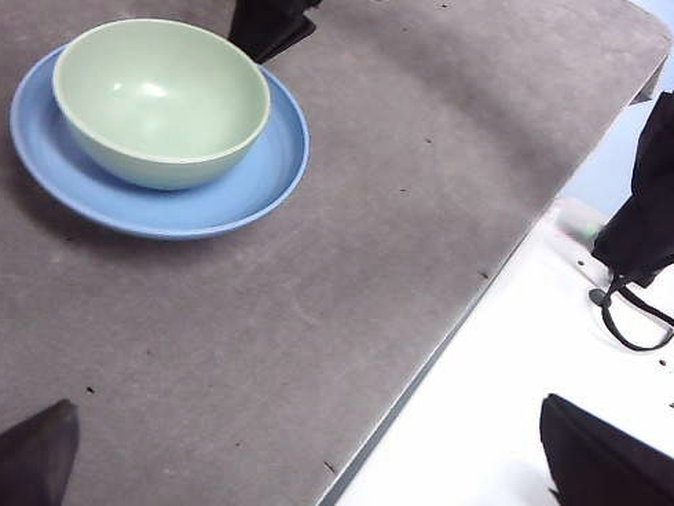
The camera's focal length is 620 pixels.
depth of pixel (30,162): 41.4 centimetres
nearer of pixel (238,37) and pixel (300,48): Pixel (238,37)
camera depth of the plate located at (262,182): 48.4 centimetres
